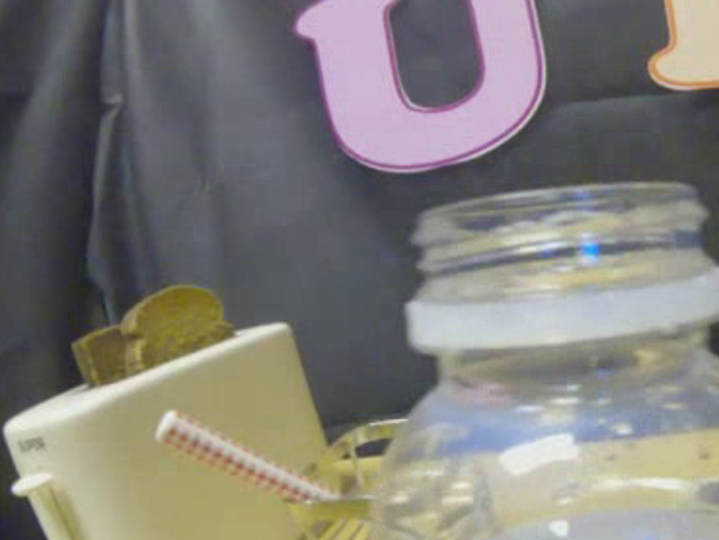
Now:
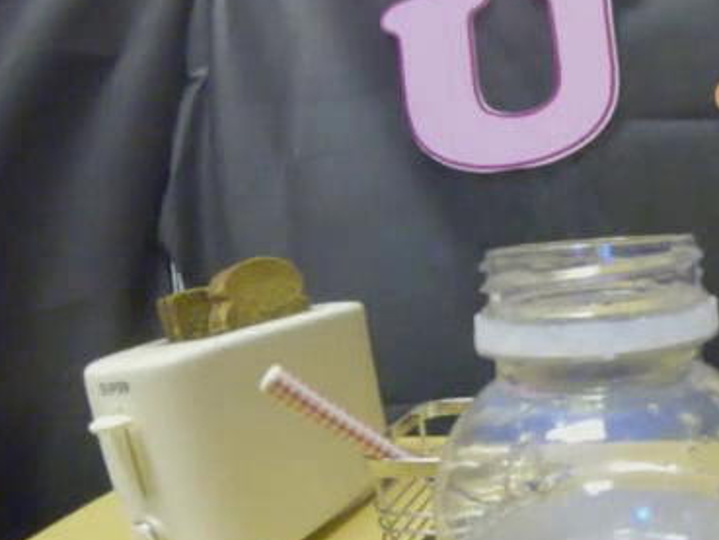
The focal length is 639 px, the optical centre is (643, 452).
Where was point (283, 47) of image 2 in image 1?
[199, 65]
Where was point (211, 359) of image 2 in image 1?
[128, 402]
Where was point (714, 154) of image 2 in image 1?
[652, 131]
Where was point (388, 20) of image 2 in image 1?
[303, 25]
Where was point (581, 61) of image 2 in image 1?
[505, 47]
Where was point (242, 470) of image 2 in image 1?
[174, 519]
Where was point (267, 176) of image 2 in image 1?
[195, 198]
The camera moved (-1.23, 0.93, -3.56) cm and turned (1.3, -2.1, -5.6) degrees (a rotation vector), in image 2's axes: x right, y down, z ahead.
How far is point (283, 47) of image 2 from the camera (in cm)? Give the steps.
In image 1: (199, 65)
Lens distortion: too large to triangulate
Depth ≈ 58.6 cm
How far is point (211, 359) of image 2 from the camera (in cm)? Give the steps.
In image 1: (128, 402)
Lens distortion: too large to triangulate
Depth ≈ 30.7 cm
